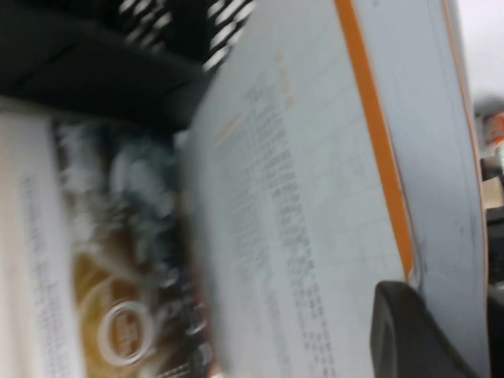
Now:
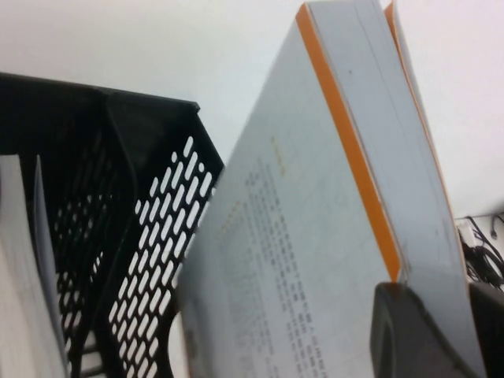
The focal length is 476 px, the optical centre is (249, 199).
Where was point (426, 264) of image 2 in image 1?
moved
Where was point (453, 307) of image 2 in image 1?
on the gripper
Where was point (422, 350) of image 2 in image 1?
on the gripper
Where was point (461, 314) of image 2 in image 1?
on the gripper
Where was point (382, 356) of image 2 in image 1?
on the gripper
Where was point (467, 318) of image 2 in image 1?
on the gripper
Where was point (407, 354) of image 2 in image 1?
on the gripper
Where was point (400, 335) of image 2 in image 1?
on the gripper
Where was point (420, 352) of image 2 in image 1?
on the gripper
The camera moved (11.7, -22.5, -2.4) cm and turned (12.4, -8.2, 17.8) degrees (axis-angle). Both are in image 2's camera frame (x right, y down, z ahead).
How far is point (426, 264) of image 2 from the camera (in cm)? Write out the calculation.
In image 1: it moved, so can't triangulate
Depth by eye ≈ 11.2 cm
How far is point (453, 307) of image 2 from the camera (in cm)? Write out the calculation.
In image 1: it moves with the camera, so can't triangulate
Depth by eye ≈ 10.7 cm
